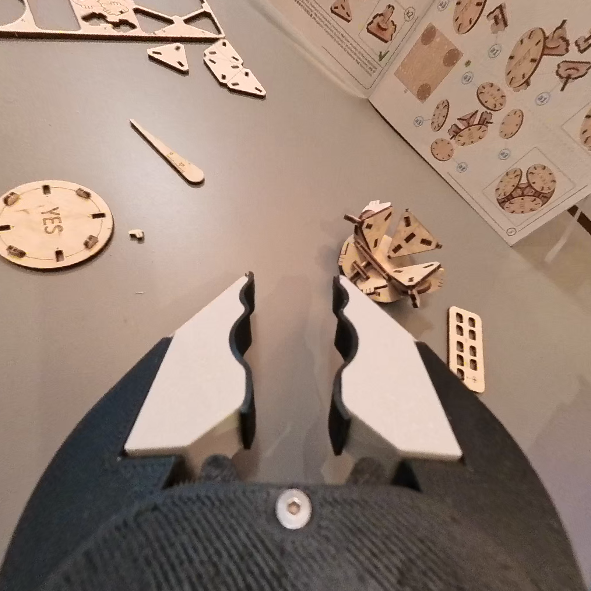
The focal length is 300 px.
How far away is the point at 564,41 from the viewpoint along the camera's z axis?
0.196 m

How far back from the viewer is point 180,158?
0.189 metres

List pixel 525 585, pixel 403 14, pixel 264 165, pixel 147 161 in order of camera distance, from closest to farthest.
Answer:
pixel 525 585, pixel 147 161, pixel 264 165, pixel 403 14

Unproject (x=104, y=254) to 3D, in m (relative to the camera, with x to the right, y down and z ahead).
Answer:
(-0.100, -0.021, 0.155)

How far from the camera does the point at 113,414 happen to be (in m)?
0.069

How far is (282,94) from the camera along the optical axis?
0.808 feet

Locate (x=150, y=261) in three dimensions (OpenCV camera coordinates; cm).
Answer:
(-7.9, -1.8, 16.1)

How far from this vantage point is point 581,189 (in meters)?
0.216

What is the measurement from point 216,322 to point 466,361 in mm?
166

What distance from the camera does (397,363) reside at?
83 millimetres

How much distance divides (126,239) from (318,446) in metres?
0.149

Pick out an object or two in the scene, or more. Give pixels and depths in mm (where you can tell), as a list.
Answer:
- pointed stick (167, 152): 188 mm
- slotted strip (465, 348): 192 mm
- round wooden disc (49, 223): 152 mm
- tiny chip (136, 234): 161 mm
- partly assembled wooden model (389, 260)
- open instruction leaflet (477, 64): 224 mm

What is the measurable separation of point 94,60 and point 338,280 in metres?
0.231

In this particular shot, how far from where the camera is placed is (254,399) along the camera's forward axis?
14.7 centimetres

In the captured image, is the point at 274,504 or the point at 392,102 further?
the point at 392,102

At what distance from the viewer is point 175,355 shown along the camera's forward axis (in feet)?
0.280

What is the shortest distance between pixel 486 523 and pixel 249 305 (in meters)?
0.100

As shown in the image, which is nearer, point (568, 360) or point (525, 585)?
point (525, 585)
